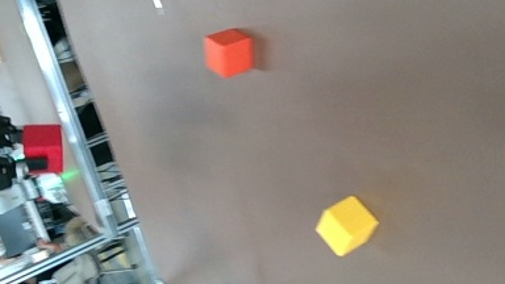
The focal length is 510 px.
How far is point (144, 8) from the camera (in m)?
1.017
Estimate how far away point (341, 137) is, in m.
0.649
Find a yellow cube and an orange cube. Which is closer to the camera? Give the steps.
Yellow cube: pixel (346, 226), depth ~ 64.3 cm
Orange cube: pixel (229, 49), depth ~ 72.4 cm
Compare the depths: 64.3 < 72.4
Answer: yellow cube
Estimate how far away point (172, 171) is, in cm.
124.0
